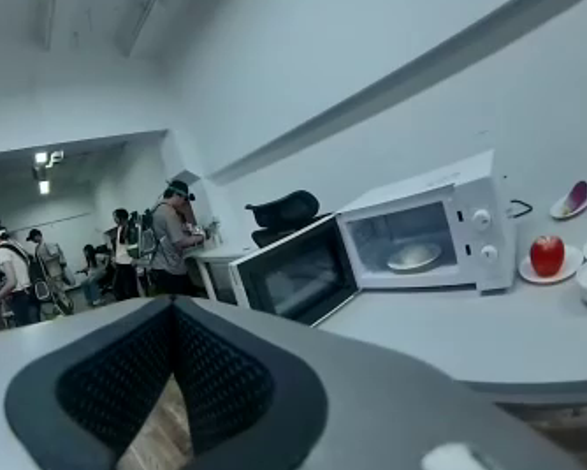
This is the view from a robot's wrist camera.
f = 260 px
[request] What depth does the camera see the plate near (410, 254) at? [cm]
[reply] About 80.1 centimeters
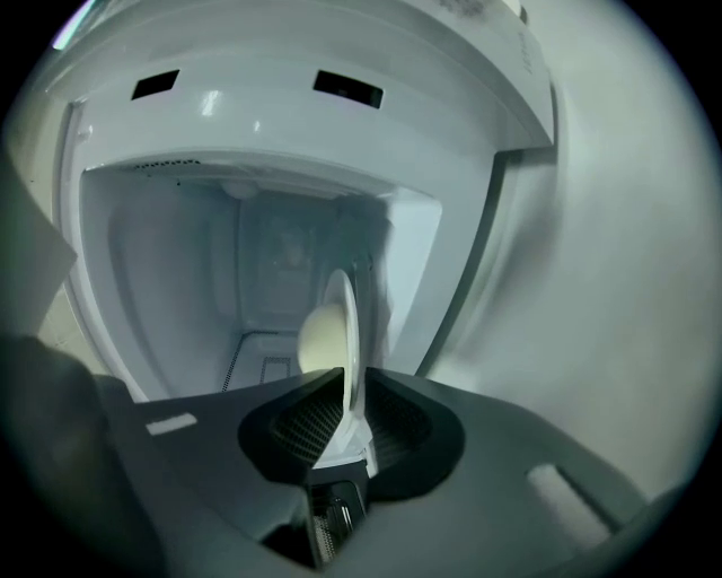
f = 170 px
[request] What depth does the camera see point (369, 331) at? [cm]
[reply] About 12.4 centimeters
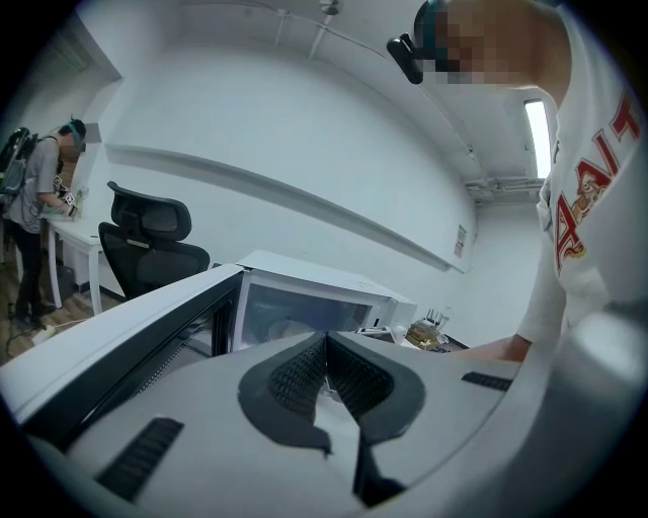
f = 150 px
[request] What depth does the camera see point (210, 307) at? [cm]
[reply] About 14.6 centimeters
